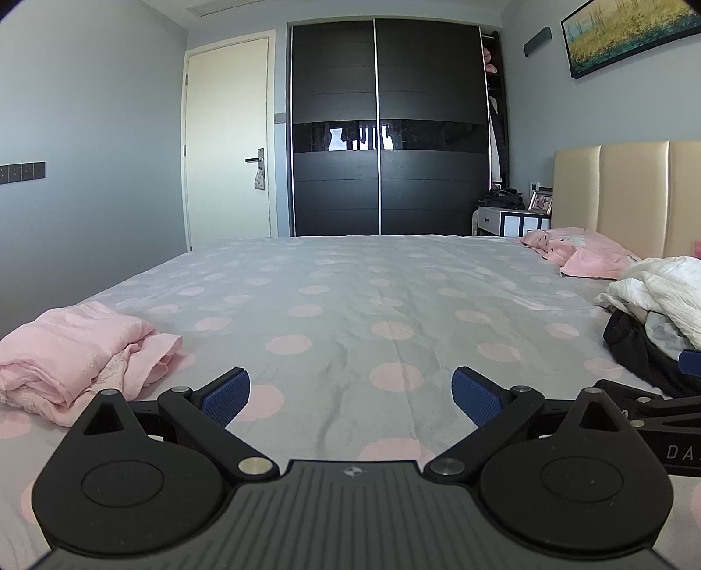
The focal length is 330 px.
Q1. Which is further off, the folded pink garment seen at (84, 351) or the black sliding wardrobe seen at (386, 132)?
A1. black sliding wardrobe

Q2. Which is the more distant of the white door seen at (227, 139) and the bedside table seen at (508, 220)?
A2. white door

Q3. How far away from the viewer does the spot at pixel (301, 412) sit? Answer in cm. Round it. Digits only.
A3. 34

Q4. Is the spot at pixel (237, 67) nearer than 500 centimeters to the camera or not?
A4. yes

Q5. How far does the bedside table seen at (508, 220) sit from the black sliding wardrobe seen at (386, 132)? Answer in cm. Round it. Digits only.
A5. 120

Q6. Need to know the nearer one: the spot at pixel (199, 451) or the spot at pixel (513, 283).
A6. spot at pixel (199, 451)

